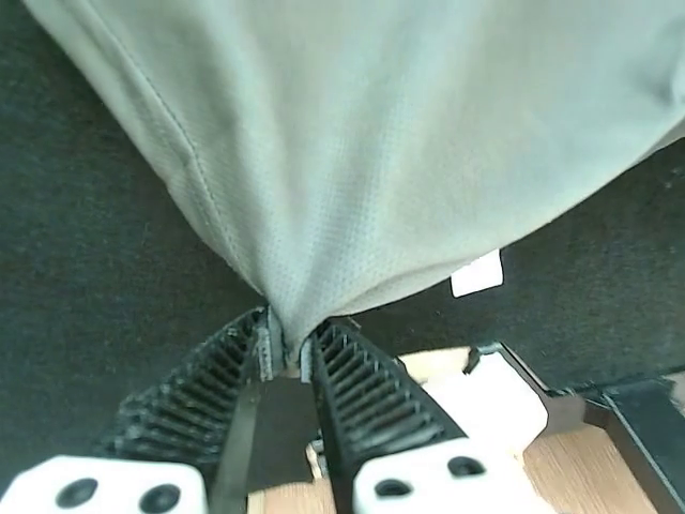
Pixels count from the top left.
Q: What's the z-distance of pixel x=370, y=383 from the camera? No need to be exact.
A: The depth is 4 in.
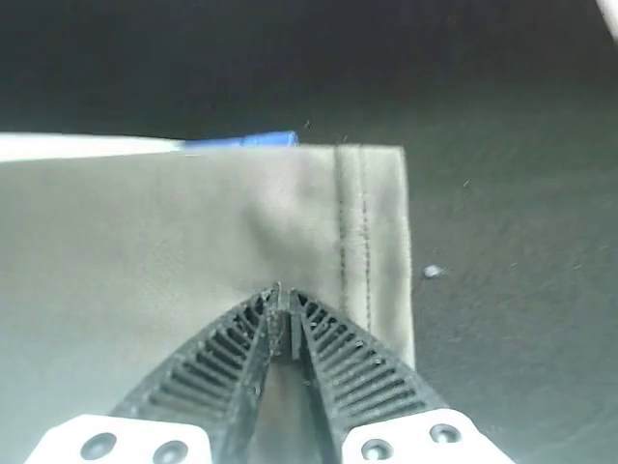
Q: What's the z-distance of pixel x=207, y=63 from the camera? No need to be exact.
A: The depth is 9 in.
